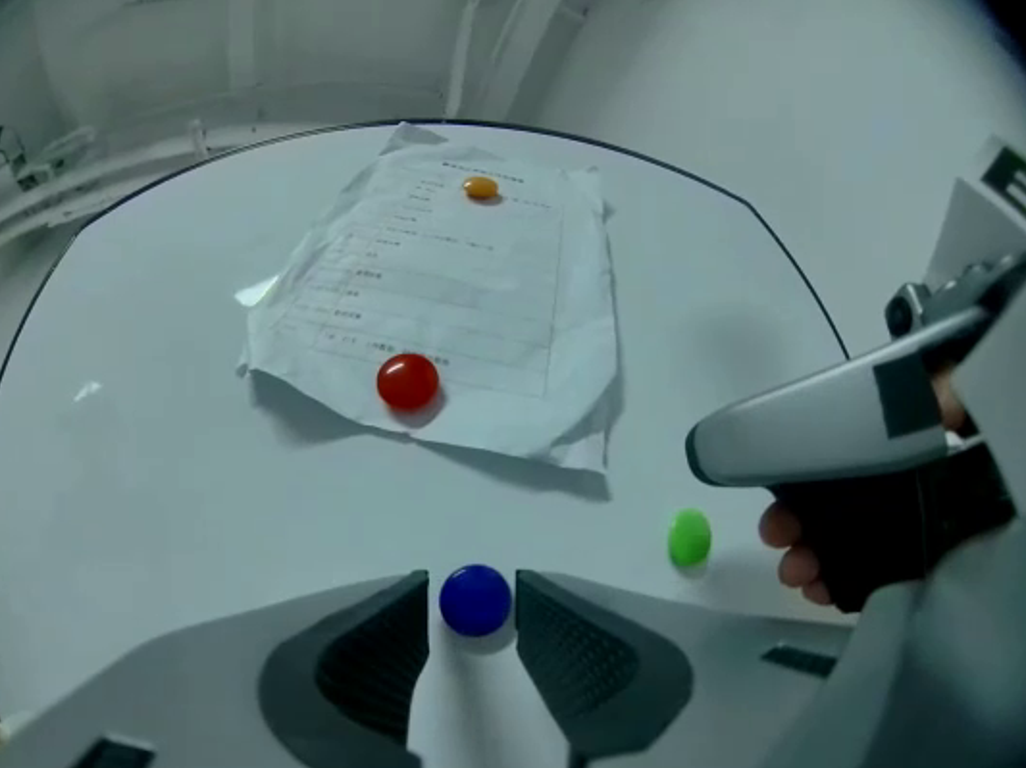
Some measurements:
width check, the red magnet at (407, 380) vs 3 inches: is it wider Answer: no
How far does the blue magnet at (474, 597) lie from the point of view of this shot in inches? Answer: 4.3 inches
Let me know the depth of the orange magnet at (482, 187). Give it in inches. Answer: 7.6 inches
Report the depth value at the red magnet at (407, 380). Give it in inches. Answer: 5.1 inches
